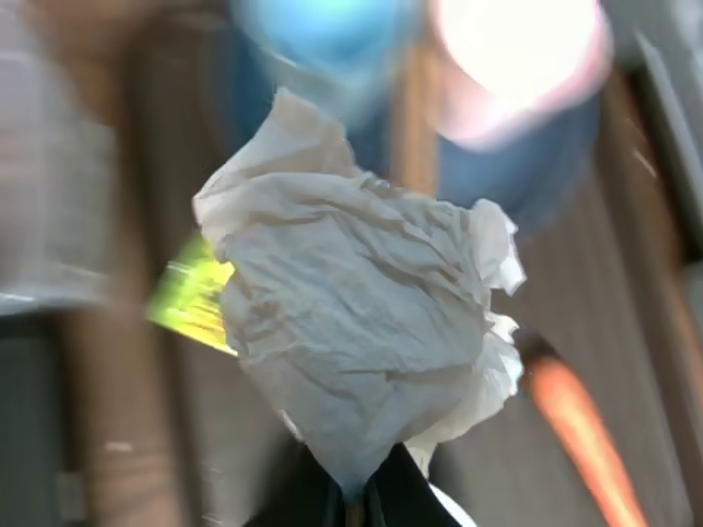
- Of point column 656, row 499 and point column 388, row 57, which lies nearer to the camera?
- point column 388, row 57
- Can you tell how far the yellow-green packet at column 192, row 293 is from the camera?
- 27.1 cm
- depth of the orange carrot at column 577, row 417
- 25.6 cm
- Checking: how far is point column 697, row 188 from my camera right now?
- 27.9 cm
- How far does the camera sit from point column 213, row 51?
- 29.5 cm
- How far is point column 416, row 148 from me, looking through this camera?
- 23.9 cm
